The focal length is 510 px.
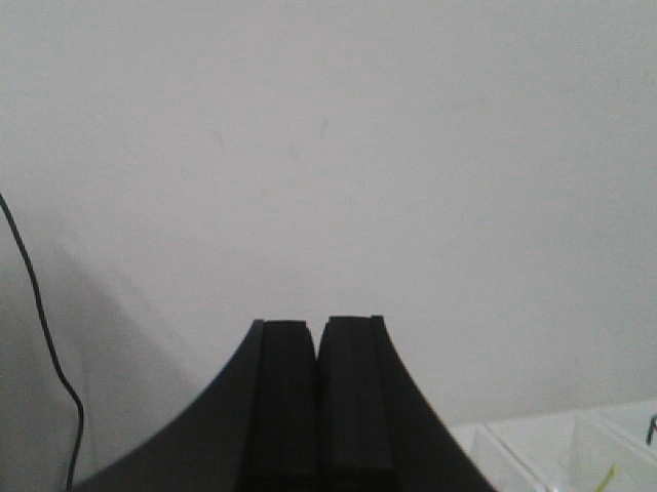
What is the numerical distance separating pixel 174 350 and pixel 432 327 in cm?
42.2

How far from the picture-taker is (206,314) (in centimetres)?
81.1

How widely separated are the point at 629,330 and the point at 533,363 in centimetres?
18.1

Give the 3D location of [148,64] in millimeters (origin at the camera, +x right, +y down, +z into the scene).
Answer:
(-265, -256, 791)

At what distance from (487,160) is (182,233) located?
0.51 m

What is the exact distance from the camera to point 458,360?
2.800ft

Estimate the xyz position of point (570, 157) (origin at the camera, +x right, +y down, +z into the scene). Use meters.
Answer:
(0.423, -0.120, 0.862)

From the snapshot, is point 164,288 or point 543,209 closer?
point 164,288

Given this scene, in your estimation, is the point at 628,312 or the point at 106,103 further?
the point at 628,312

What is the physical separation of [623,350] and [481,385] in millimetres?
257

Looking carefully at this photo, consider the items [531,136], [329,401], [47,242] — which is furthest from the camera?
[531,136]

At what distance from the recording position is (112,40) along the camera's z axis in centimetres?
78.4

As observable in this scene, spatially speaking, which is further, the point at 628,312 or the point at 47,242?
the point at 628,312

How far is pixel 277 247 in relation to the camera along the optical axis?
818 millimetres

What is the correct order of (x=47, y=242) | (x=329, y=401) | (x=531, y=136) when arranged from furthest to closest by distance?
(x=531, y=136)
(x=47, y=242)
(x=329, y=401)

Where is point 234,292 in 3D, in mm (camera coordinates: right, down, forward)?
(-135, 104, 814)

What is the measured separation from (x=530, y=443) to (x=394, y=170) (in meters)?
0.47

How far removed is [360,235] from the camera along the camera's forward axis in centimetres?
83.0

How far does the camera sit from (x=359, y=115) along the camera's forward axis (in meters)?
0.82

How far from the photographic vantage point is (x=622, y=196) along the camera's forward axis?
0.87 m

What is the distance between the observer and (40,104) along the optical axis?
2.554ft

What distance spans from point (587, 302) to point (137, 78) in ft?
2.71

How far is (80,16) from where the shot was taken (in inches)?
30.64
